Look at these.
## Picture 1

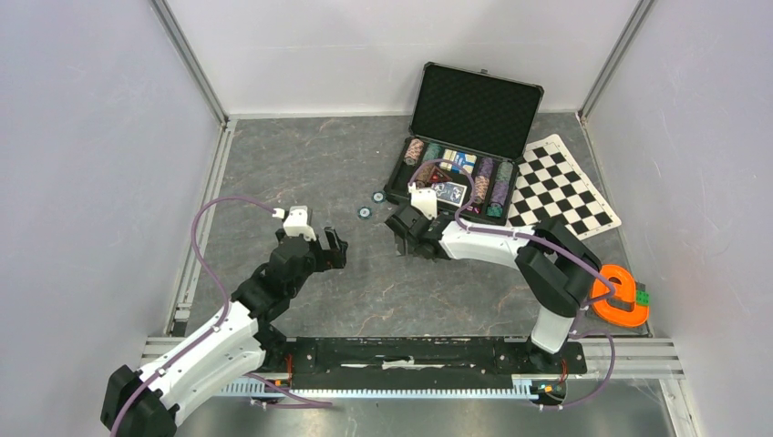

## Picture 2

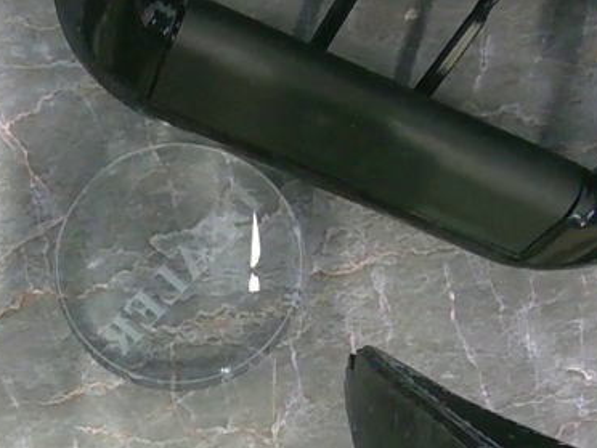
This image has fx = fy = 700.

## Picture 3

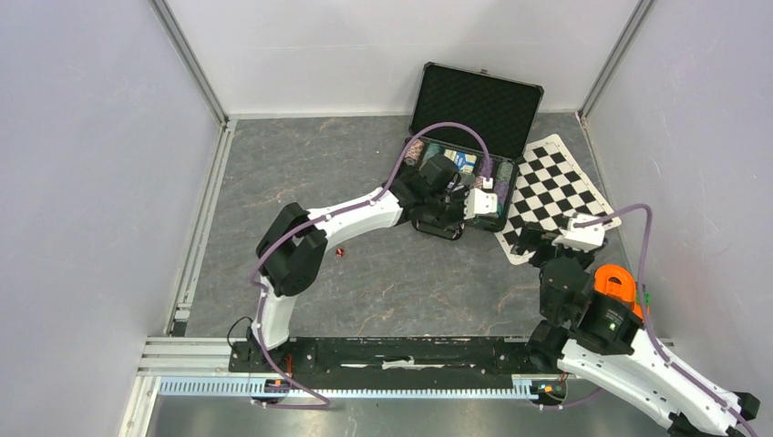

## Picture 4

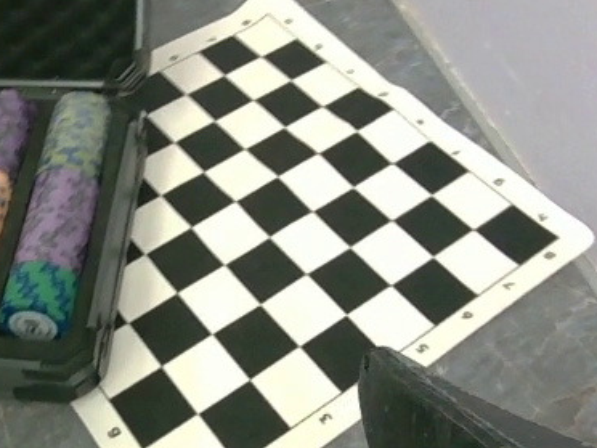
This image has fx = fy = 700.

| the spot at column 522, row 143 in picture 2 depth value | 15.3 centimeters |
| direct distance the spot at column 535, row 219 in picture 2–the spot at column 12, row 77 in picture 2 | 11.6 centimeters |
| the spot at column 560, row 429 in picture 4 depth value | 40.3 centimeters |
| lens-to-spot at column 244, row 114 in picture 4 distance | 53.5 centimeters |
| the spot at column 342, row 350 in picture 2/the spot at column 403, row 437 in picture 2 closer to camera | the spot at column 403, row 437 in picture 2 |
